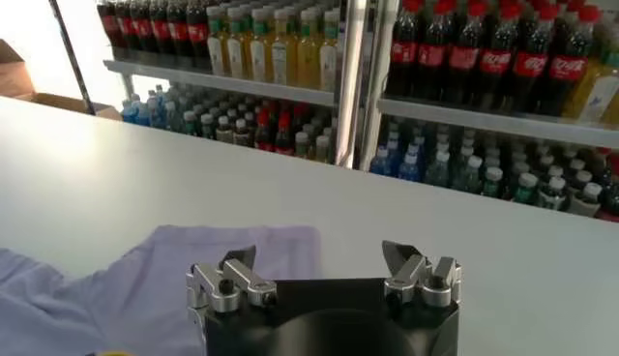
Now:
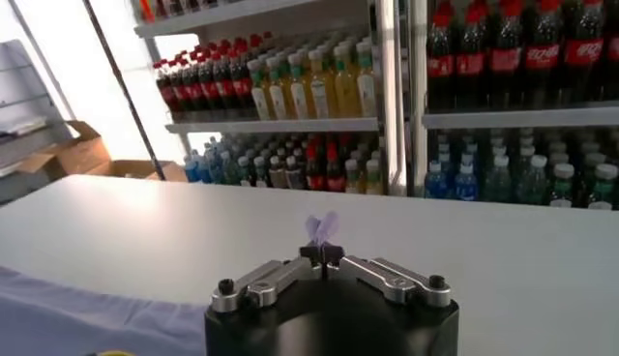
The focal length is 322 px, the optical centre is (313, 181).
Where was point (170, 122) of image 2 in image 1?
[111, 58]
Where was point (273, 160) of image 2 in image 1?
[222, 119]
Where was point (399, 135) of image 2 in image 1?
[354, 115]
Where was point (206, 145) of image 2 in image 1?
[150, 92]
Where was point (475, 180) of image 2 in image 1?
[417, 170]
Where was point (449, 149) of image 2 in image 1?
[398, 137]
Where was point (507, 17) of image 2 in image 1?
[471, 17]
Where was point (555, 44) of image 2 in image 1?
[508, 52]
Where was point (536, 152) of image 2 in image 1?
[474, 153]
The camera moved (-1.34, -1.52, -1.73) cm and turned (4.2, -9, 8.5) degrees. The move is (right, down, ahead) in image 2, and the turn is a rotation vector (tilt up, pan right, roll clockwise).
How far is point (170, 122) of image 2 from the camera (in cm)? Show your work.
Match in image 1: (111, 58)
Lens distortion: small
Without the rotation = (111, 58) rotated by (-4.2, 9, -8.5) degrees = (167, 117)
Parallax in y = 117 − 122 = -5 px, too small to triangulate
Depth ≈ 127.5 cm
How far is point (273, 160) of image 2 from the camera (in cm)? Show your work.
Match in image 1: (222, 119)
Lens distortion: small
Without the rotation = (222, 119) rotated by (-4.2, 9, -8.5) degrees = (269, 155)
Parallax in y = 155 − 160 = -5 px, too small to triangulate
Depth ≈ 113.7 cm
